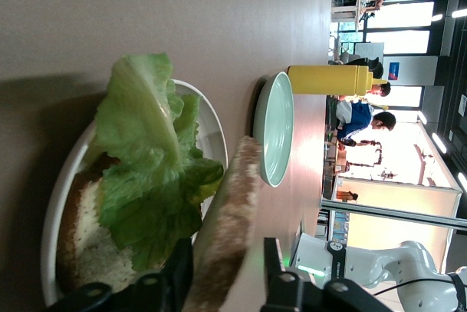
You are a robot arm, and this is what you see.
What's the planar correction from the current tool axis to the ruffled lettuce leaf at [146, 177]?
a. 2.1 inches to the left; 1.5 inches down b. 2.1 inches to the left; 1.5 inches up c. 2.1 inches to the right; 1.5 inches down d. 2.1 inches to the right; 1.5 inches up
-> b. 2.1 inches to the left; 1.5 inches up
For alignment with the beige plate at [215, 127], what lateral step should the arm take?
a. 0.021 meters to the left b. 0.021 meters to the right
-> a. 0.021 meters to the left
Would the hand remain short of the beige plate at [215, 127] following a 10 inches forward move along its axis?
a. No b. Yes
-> a. No
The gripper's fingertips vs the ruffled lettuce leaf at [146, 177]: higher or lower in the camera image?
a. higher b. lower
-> b. lower
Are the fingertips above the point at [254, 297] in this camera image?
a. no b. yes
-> b. yes
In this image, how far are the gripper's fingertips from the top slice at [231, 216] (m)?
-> 0.025 meters
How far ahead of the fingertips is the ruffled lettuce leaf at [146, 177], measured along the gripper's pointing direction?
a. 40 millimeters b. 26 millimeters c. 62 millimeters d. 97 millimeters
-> b. 26 millimeters
